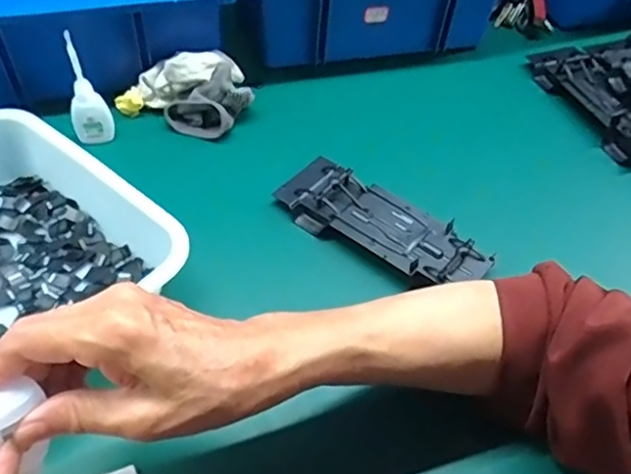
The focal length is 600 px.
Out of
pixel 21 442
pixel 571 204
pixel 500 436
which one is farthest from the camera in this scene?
pixel 571 204

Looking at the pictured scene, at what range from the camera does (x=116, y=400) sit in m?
0.30

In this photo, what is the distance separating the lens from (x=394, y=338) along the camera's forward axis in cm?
35.3

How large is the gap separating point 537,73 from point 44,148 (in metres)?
0.54

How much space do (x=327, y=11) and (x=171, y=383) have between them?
462 mm

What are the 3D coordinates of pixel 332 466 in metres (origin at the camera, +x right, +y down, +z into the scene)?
(0.012, 0.156, 0.408)

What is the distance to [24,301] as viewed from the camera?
469 mm

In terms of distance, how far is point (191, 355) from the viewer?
29.7cm

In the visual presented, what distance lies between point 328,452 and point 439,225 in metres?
0.21

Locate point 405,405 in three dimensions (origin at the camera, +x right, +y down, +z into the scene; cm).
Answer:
(6.4, 12.0, 42.8)

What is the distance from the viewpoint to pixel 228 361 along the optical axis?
30.5 cm

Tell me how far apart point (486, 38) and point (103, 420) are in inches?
25.21

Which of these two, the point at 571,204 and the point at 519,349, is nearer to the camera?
the point at 519,349

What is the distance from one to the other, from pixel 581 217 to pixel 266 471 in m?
0.41

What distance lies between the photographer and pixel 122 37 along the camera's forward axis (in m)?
0.58

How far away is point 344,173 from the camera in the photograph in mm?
550

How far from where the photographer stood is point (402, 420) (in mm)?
423

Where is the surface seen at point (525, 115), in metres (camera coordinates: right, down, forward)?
(0.234, -0.136, 0.672)

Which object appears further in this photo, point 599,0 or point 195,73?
point 599,0

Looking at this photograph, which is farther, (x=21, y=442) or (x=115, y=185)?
(x=115, y=185)

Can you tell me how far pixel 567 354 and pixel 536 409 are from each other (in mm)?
62

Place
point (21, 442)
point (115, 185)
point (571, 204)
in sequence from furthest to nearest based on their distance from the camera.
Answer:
1. point (571, 204)
2. point (115, 185)
3. point (21, 442)

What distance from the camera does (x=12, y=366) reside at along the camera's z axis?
0.959ft
